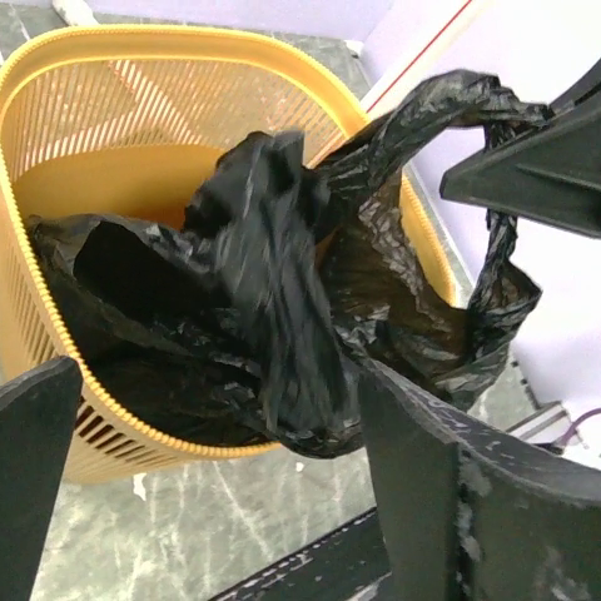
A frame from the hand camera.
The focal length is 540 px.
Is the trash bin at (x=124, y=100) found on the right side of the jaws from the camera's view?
No

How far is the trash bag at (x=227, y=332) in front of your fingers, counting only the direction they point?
It's 6.3 cm.

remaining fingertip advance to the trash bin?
23.9 cm more.

